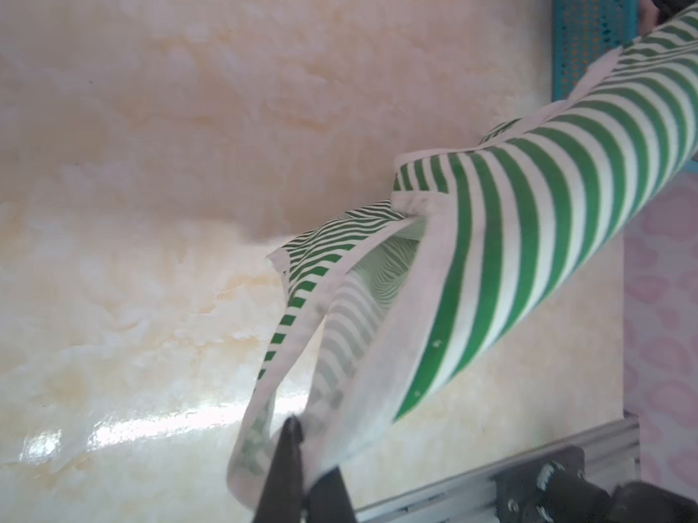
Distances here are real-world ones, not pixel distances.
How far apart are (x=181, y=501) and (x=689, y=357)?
81.6 cm

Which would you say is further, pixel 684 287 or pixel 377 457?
pixel 684 287

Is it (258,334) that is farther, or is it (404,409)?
(258,334)

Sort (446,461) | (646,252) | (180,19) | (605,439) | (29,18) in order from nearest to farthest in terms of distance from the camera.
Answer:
(29,18), (180,19), (446,461), (605,439), (646,252)

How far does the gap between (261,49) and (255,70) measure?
0.066 feet

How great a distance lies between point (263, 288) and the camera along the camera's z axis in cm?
28.3

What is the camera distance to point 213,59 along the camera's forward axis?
25.6 centimetres

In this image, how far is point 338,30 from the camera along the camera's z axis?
0.327m

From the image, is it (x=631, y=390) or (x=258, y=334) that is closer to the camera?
(x=258, y=334)

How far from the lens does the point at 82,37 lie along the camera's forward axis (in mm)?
204

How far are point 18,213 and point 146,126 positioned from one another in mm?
102

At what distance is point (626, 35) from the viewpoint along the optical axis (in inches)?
17.44

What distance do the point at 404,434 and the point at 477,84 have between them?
0.414 meters

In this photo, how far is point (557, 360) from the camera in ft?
1.799

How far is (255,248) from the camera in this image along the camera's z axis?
27.8cm

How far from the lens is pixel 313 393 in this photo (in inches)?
3.41

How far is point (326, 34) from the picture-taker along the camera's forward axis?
31.9 cm

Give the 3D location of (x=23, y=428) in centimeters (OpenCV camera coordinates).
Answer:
(-21.4, 10.4, 19.0)

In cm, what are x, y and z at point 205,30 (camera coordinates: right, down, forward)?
(-12.1, -18.0, 25.3)

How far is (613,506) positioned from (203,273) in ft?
1.671

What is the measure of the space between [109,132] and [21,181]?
63 millimetres

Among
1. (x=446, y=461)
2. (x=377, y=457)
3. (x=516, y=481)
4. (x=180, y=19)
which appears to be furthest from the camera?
(x=516, y=481)

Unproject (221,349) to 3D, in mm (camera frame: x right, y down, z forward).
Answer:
(-108, 68, 263)
